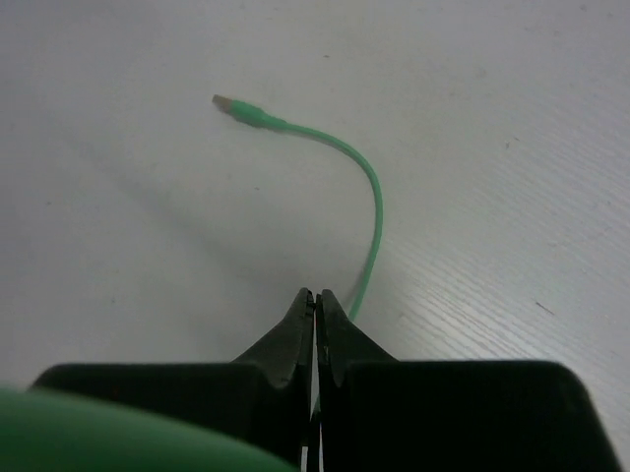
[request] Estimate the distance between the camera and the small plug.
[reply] Approximately 8.8 inches.
